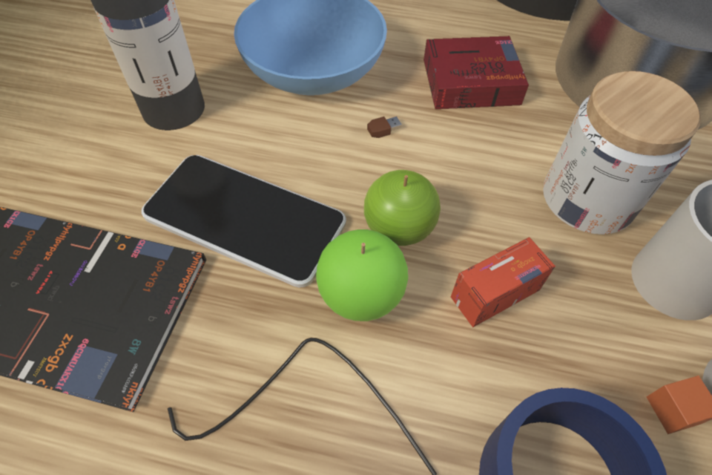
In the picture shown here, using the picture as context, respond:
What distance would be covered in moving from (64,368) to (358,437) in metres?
0.202

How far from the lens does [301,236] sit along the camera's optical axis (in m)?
0.415

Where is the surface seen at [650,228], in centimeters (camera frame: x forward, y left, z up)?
(43.3, -24.5, 0.8)

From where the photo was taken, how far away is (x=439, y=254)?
1.368 ft

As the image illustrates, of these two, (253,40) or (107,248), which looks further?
(253,40)

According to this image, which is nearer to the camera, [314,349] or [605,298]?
[314,349]

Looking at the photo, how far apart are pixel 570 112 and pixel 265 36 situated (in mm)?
316

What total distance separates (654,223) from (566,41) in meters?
0.201

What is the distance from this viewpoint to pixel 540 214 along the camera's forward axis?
0.440m

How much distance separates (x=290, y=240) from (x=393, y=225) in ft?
0.281

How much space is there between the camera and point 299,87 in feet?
1.546

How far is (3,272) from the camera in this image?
0.390m

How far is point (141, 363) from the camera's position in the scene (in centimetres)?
35.3

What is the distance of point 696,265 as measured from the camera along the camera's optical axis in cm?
34.3

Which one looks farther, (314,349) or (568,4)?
(568,4)

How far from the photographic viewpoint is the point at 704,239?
329mm

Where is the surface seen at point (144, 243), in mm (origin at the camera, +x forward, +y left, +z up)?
(406, 164, -5)
